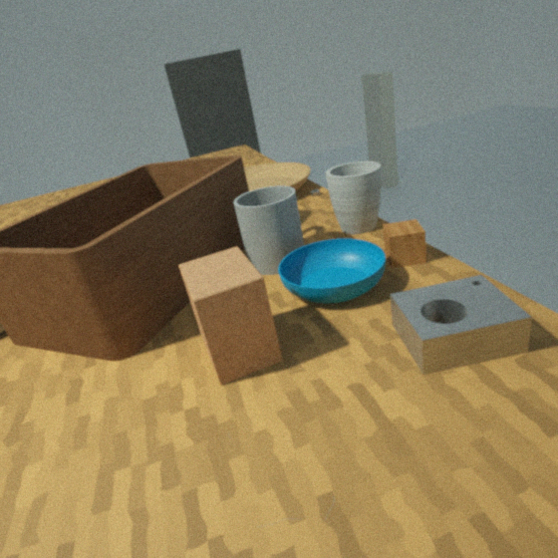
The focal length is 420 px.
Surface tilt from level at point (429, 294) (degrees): 0°
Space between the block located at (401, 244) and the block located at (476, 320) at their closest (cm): 8.9 cm
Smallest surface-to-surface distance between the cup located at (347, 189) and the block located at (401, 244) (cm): 5.7 cm
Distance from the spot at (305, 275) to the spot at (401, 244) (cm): 10.0 cm
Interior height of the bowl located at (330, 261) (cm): 2.5 cm
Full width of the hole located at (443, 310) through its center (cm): 3.1 cm
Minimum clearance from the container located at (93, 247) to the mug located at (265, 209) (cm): 2.7 cm
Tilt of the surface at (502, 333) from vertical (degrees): 0°
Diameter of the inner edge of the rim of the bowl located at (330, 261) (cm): 9.9 cm
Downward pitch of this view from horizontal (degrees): 28°
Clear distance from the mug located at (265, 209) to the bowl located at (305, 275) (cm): 1.3 cm
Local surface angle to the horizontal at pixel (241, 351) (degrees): 90°
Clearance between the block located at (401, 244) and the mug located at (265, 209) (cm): 8.8 cm
